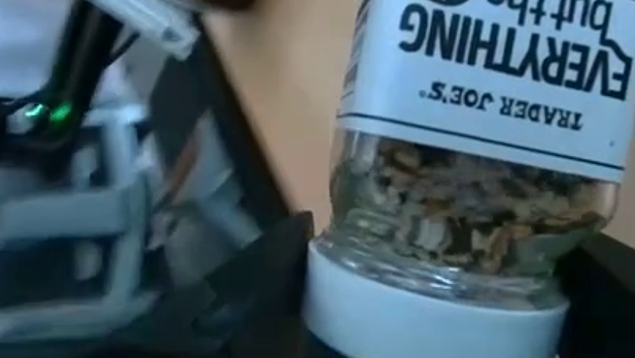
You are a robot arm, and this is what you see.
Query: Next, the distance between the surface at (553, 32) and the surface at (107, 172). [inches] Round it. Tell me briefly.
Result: Just about 53 in.
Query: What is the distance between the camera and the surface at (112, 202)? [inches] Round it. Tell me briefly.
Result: About 51 in.
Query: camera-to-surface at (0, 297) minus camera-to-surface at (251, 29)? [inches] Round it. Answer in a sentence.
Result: The surface at (0, 297) sits 38 in further back.
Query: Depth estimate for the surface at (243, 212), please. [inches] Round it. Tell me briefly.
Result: About 11 in.
